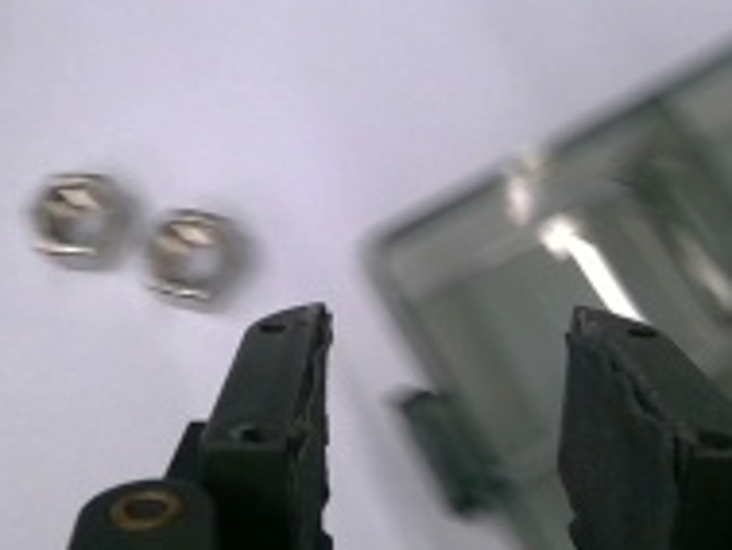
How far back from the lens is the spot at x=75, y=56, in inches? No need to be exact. 9
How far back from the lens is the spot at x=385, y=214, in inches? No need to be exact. 8
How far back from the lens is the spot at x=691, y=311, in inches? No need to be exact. 7
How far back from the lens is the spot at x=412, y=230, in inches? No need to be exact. 8
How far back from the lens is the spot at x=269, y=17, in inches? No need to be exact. 9
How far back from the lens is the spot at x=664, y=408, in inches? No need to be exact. 3
